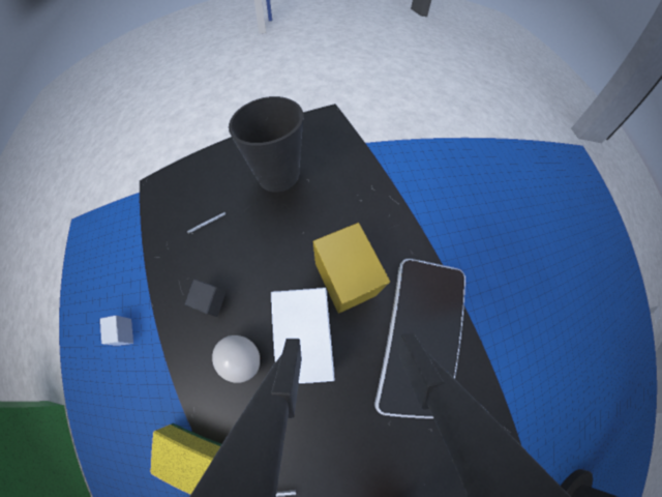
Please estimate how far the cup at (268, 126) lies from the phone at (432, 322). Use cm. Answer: approximately 26.6 cm
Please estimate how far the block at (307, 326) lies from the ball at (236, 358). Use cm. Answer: approximately 6.8 cm
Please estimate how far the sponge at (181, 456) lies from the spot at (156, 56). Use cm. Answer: approximately 286.4 cm
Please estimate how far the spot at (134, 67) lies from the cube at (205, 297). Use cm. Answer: approximately 279.3 cm
